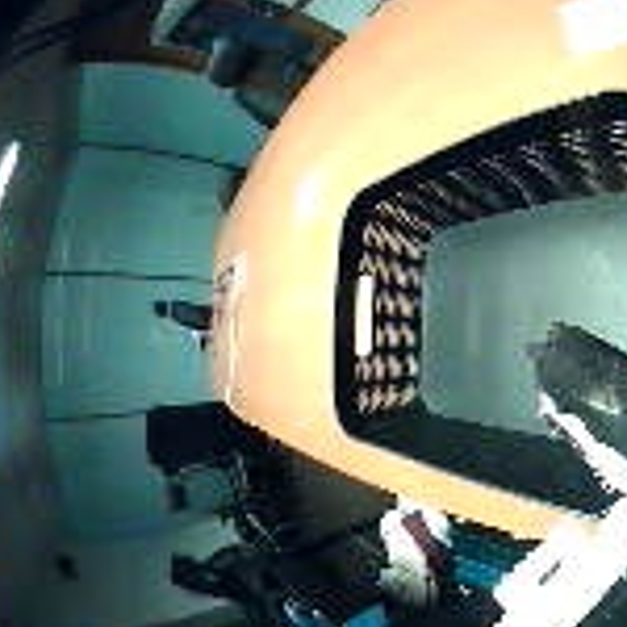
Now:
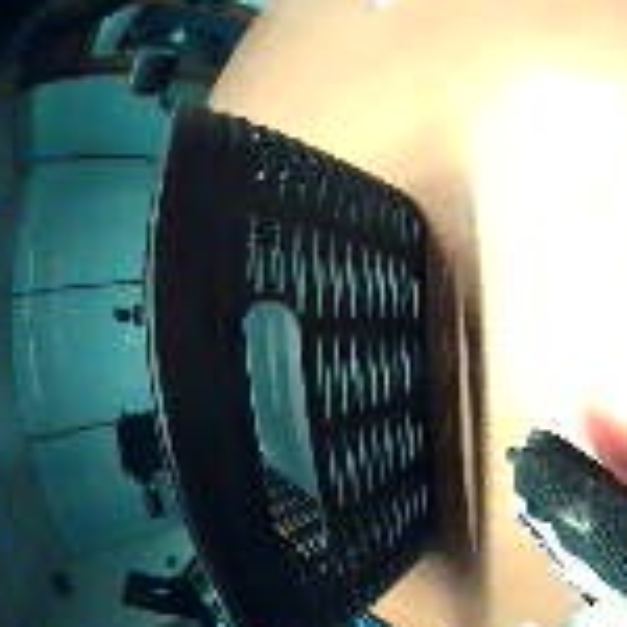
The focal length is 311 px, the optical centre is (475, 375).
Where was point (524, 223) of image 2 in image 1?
out of view
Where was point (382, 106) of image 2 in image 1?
hidden
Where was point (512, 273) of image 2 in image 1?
out of view
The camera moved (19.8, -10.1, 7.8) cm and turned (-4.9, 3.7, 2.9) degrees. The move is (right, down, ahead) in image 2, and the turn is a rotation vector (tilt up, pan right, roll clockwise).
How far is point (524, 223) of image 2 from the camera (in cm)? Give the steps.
Same point in image 1: out of view, so can't triangulate
Estimated depth: about 14.1 cm
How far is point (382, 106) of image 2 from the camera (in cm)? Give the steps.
Same point in image 1: hidden, so can't triangulate
Estimated depth: about 18.1 cm
